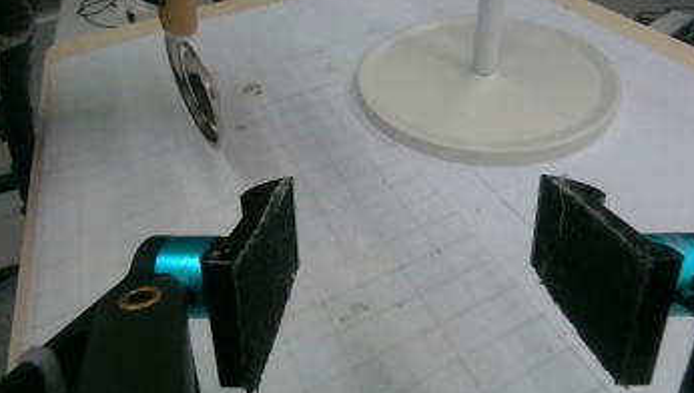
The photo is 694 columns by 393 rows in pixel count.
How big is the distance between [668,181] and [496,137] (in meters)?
0.11

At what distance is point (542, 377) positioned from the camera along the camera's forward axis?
190 millimetres

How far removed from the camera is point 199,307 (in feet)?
0.24

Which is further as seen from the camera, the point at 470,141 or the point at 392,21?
the point at 392,21

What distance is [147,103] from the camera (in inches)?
15.29

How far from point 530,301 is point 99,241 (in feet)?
0.84

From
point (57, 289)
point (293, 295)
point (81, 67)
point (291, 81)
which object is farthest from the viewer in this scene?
point (81, 67)

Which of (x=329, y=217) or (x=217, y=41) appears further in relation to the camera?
(x=217, y=41)

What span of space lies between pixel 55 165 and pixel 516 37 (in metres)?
0.40

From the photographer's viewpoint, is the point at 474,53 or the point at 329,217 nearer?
the point at 329,217

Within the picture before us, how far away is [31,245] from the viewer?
28.3 cm

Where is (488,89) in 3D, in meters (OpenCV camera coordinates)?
(0.110, -0.084, 0.333)

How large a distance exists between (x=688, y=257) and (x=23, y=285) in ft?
1.03

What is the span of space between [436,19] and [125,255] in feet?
1.20

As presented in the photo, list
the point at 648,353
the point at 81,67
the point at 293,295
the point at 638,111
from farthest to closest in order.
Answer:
1. the point at 81,67
2. the point at 638,111
3. the point at 293,295
4. the point at 648,353

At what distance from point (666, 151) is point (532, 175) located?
0.316ft

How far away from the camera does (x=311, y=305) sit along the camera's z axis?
23.0 cm

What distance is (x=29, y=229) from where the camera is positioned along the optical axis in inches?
11.55

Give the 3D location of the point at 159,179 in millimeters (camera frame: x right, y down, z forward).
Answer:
(-131, -12, 313)

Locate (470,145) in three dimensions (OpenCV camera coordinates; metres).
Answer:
(0.083, -0.035, 0.289)

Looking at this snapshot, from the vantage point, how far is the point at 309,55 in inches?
16.55

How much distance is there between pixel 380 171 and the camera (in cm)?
29.6

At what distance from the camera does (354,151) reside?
313mm
